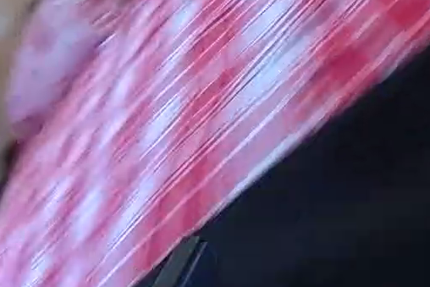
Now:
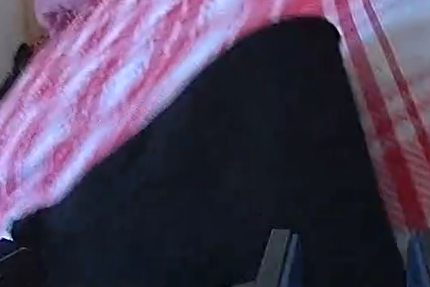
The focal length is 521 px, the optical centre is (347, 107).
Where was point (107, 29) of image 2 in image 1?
[75, 139]
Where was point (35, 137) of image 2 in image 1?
[25, 265]
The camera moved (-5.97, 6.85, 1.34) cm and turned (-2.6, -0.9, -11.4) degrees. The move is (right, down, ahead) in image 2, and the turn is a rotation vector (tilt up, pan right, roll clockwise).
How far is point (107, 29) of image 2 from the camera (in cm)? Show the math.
In image 1: (75, 139)
Lens distortion: too large to triangulate
Depth ≈ 90.5 cm
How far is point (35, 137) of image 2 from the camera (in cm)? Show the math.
In image 1: (25, 265)
Lens distortion: too large to triangulate
Depth ≈ 67.0 cm
